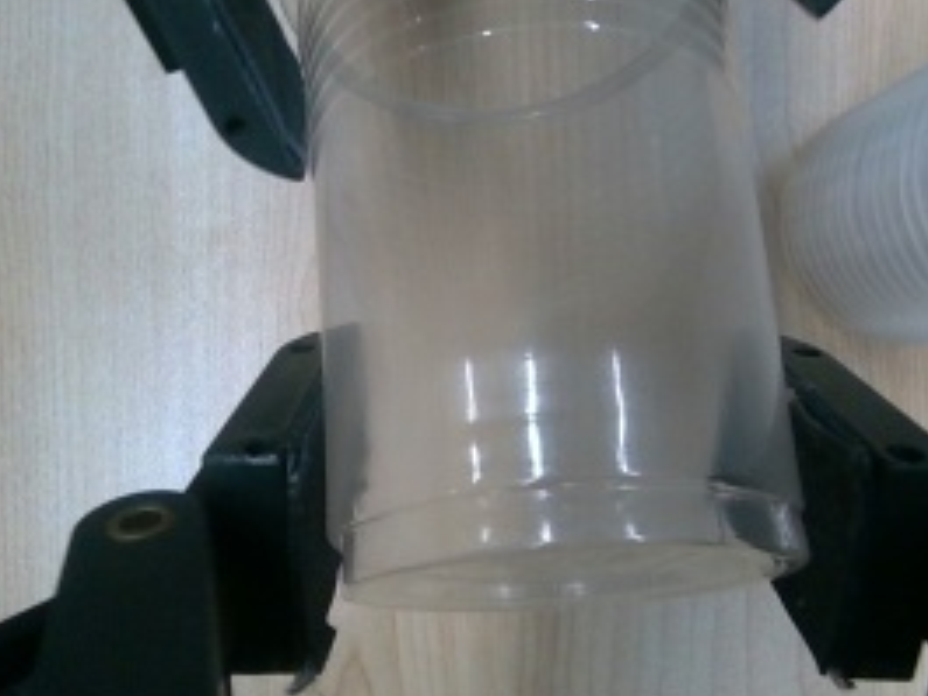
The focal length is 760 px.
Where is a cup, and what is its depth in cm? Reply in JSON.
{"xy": [558, 449], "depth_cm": 6.9}
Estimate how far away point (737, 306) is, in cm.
8.0
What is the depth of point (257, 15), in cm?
10.1
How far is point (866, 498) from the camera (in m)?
0.072
